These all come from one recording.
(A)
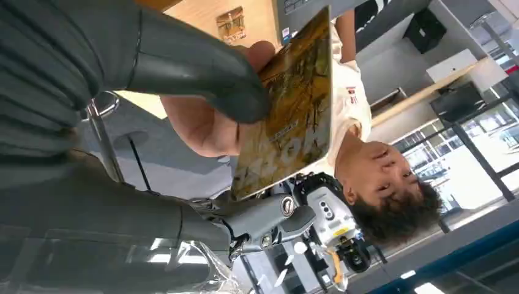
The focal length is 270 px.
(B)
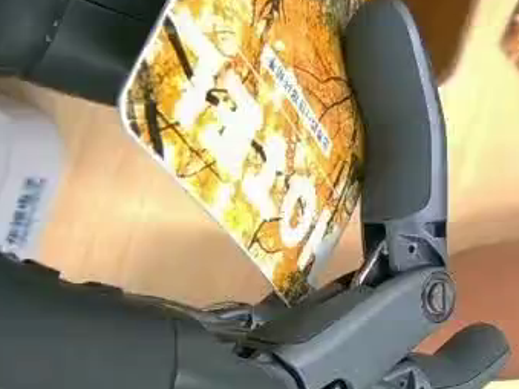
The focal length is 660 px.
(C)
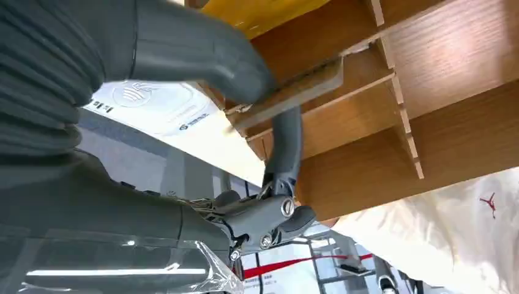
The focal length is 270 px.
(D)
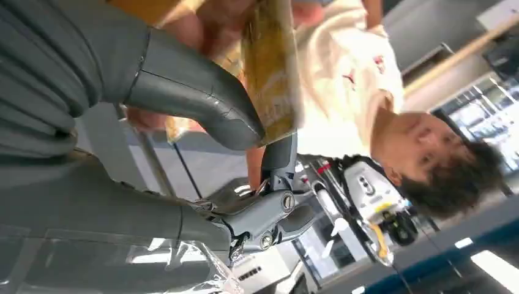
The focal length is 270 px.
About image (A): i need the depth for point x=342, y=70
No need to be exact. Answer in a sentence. Relative to the camera, point x=342, y=70 sits at a depth of 81 centimeters.
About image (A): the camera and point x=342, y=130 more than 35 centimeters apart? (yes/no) yes
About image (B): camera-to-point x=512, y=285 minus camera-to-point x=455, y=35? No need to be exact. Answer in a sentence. The camera's distance to point x=512, y=285 is greater than its distance to point x=455, y=35 by 20 centimeters.
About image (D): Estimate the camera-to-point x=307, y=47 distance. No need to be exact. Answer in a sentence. The camera is separated from point x=307, y=47 by 66 centimeters.
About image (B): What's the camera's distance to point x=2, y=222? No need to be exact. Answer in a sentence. Along the camera's viewing axis, point x=2, y=222 is 25 centimeters out.
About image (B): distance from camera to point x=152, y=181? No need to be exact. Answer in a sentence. Point x=152, y=181 lies at roughly 28 centimeters from the camera.
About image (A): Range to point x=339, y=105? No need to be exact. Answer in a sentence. From where the picture was taken, point x=339, y=105 is about 76 centimeters away.
